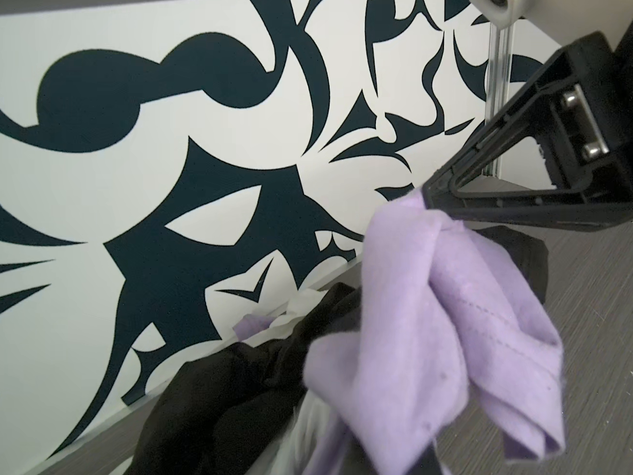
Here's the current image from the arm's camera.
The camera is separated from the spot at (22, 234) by 378 mm.
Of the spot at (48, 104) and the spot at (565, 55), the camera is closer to the spot at (565, 55).
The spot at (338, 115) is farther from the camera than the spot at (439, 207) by 341 mm.
